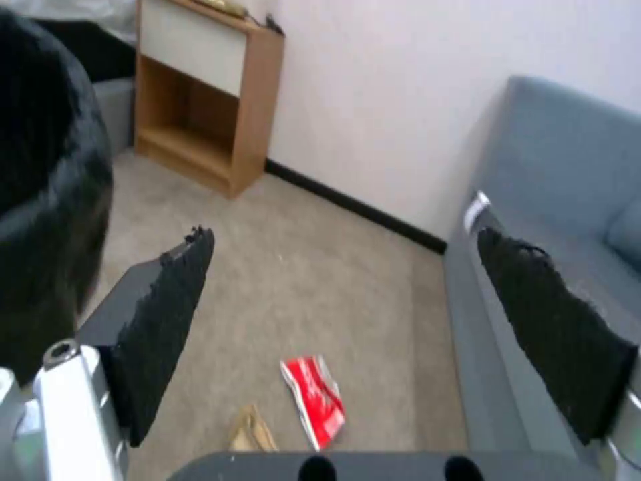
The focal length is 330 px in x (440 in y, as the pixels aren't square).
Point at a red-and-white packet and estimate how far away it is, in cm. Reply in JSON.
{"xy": [314, 398], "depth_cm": 64.5}
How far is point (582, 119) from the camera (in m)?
1.013
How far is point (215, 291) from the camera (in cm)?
80.6
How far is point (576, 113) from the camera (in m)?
1.015
